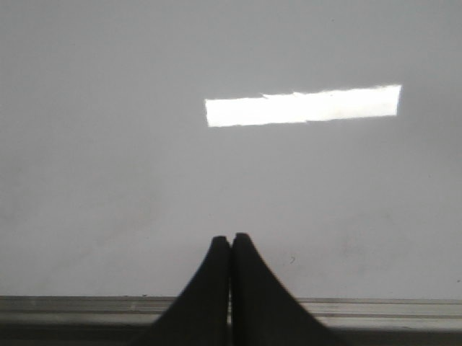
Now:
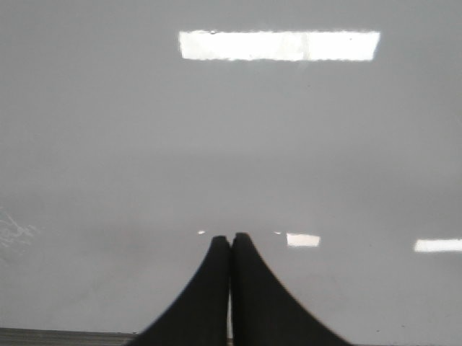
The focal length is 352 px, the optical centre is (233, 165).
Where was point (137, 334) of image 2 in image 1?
[147, 296]
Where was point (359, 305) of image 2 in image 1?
[424, 249]
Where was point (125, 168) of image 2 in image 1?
[138, 111]
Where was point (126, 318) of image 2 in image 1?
[134, 277]
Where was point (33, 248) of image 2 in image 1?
[35, 202]
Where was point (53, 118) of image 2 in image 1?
[66, 70]
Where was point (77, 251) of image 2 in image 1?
[82, 202]
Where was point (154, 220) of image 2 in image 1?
[168, 163]
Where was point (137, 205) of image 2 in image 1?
[149, 148]
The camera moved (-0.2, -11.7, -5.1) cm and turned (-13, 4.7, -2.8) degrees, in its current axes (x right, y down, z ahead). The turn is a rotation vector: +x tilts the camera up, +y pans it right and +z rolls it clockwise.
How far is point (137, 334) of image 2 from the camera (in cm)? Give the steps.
Match in image 1: (147, 296)
Lens distortion: small
With the camera's turn undone = (147, 296) rotated by (13, -4.7, 2.8) degrees = (117, 208)
Disparity in y = 208 - 334 = -126 px
Pixels from centre = 208 - 165 = 43 px
Depth = (focal length * move down - pixels from centre * move ahead) / disparity = (352 * (-11.7) - 43 * (-5.1)) / (-126) = (-4118.4 - (-219.3)) / (-126) = -3899.1 / (-126) = 30.9 cm
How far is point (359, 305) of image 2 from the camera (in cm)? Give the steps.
Match in image 1: (424, 249)
Lens distortion: small
With the camera's turn undone = (424, 249) rotated by (13, -4.7, 2.8) degrees = (381, 174)
Disparity in y = 174 - 305 = -131 px
Pixels from centre = 174 - 165 = 9 px
Depth = (focal length * move down - pixels from centre * move ahead) / disparity = (352 * (-11.7) - 9 * (-5.1)) / (-131) = (-4118.4 - (-45.9)) / (-131) = -4072.5 / (-131) = 31.1 cm
